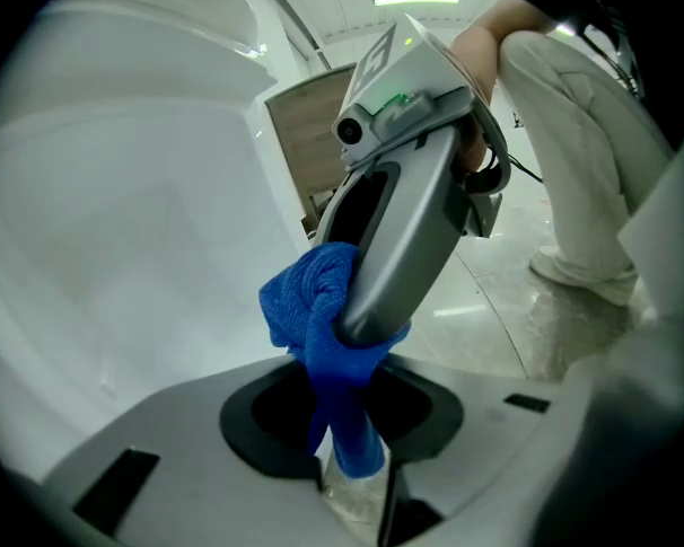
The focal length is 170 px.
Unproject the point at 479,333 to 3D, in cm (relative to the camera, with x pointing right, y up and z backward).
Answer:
(22.3, -9.9, -22.9)

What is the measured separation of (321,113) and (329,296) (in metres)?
0.855

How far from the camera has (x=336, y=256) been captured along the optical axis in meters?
0.063

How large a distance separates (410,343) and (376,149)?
269 mm

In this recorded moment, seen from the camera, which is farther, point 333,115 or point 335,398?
point 333,115

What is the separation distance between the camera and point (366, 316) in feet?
0.221

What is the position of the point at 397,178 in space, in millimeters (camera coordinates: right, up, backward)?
(30, 50, -81)

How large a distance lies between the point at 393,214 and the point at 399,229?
0.010 m

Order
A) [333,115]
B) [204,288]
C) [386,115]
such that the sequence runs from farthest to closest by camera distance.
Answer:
1. [333,115]
2. [204,288]
3. [386,115]

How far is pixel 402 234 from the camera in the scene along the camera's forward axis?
6.6 centimetres

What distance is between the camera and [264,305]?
6.8 cm

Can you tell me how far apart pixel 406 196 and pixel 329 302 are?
0.191 feet

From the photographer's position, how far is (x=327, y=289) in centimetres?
6.0

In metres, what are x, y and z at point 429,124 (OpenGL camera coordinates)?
(0.051, 0.084, -0.072)

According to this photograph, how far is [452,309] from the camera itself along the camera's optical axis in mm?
284

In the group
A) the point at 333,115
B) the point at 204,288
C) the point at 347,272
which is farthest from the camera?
the point at 333,115

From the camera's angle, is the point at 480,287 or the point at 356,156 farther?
the point at 480,287

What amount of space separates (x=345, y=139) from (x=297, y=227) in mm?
133

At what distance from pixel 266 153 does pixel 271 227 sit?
0.092 meters

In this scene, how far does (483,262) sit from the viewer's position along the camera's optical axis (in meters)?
0.352

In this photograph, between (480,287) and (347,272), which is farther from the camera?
(480,287)

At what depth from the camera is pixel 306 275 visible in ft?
0.205

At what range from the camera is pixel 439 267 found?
0.073 meters
